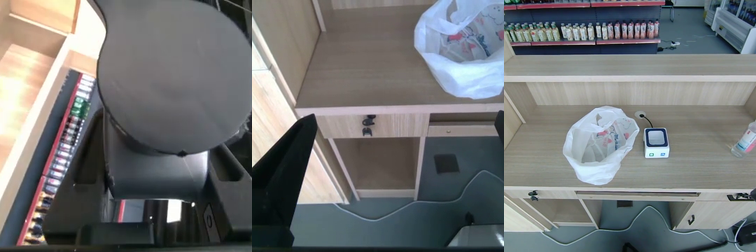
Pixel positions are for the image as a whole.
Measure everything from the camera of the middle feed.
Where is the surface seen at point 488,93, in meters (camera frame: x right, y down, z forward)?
(0.239, -0.070, 0.494)

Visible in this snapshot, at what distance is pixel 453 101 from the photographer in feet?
1.70

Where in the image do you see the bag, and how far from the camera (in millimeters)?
(467, 45), 637 millimeters

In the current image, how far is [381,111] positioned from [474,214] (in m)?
0.77

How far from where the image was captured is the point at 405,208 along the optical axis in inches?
41.35

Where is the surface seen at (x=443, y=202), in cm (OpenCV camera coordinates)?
(30.1, 35.4, 105.0)

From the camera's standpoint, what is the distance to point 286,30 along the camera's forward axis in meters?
0.51

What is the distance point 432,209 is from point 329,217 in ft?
1.53

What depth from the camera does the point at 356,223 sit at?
3.361ft

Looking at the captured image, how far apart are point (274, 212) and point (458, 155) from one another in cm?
119.7

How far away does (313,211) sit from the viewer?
3.510 ft

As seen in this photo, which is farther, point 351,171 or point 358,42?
point 351,171

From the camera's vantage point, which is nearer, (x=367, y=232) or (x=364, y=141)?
(x=367, y=232)

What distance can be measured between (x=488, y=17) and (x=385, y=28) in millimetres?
295

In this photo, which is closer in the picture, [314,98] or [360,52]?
[314,98]

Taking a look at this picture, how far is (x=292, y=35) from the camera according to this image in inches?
21.20

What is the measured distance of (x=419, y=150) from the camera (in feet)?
2.38

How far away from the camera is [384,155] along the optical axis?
1079 millimetres
